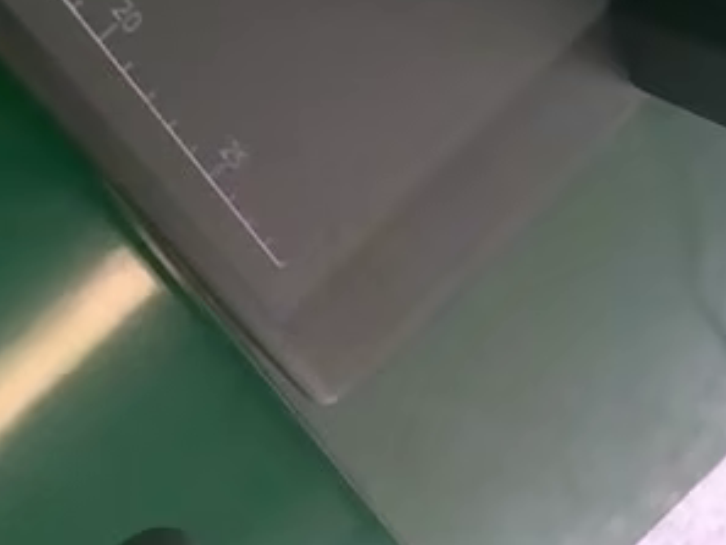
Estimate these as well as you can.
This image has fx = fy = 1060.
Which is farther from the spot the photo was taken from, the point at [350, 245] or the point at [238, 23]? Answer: the point at [350, 245]
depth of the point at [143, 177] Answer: 27.1 cm
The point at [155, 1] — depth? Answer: 25.0 cm
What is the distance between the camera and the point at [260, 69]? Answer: 27.5 cm
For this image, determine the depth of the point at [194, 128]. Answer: 27.1 cm
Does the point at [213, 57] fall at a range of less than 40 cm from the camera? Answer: yep
